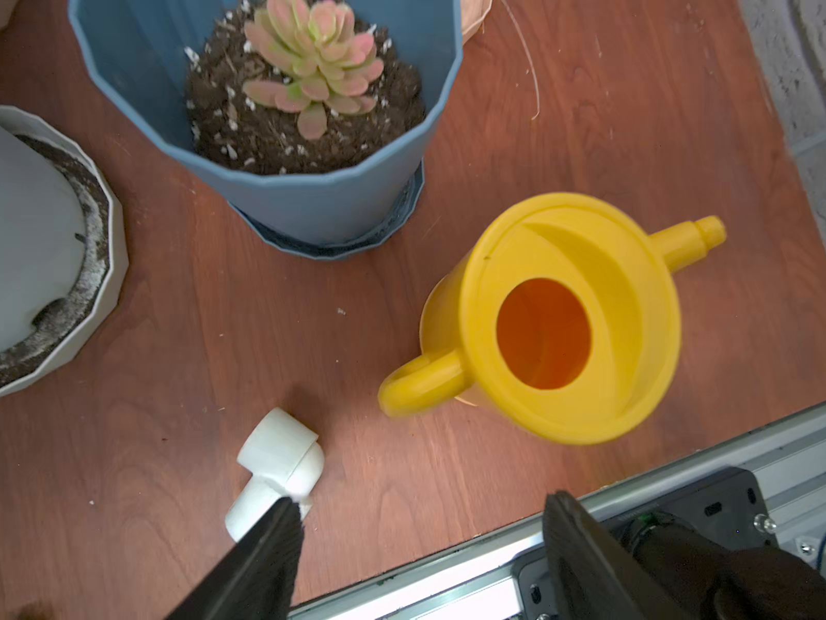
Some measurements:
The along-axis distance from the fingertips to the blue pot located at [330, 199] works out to 8.3 cm.
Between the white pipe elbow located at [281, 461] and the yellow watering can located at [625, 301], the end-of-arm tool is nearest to the yellow watering can.
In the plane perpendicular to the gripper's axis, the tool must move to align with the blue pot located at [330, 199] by 4.3 cm to the left and 6.0 cm up.
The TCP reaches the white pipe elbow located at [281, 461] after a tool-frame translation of 8.7 cm to the left, 7.4 cm down and 7.7 cm forward.
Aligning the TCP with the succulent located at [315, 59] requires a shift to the left.
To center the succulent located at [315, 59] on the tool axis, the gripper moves 5.7 cm to the left and 11.1 cm up.
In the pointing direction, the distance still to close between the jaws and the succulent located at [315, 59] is 13.2 cm.
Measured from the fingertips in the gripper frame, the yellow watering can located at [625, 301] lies 7.8 cm to the right, 2.6 cm up and 6.6 cm forward.
